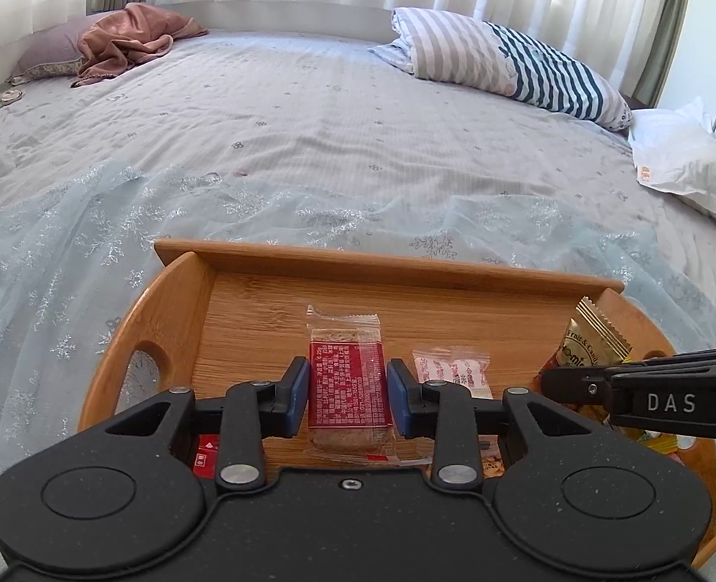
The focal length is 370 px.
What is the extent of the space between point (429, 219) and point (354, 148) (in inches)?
5.69

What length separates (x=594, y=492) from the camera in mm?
49

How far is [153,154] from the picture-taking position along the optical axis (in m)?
0.341

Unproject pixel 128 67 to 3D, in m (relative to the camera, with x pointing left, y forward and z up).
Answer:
(0.548, 0.639, 0.527)

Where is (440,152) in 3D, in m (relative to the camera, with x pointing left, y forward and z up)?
(-0.108, 0.456, 0.181)

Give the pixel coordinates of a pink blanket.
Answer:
(129, 37)

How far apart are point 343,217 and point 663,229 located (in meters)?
0.590

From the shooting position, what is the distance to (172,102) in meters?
0.472

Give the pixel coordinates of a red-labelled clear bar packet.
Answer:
(346, 361)

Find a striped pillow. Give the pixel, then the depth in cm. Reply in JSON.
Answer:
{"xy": [508, 62], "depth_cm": 86.7}

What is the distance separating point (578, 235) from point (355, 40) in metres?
1.231

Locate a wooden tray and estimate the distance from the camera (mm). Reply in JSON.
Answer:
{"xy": [382, 261], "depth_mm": 238}

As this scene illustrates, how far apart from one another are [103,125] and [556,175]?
687 mm

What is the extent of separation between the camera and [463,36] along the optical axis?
33.24 inches

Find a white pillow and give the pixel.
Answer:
(687, 161)

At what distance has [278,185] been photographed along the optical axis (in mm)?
325

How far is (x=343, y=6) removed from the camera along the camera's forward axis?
1.104m

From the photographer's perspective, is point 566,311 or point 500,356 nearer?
point 500,356

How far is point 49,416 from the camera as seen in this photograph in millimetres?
137

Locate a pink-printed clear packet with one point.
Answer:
[450, 369]

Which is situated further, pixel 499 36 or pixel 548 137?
pixel 499 36

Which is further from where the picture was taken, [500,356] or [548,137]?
[548,137]

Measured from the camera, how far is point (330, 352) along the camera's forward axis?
160 millimetres
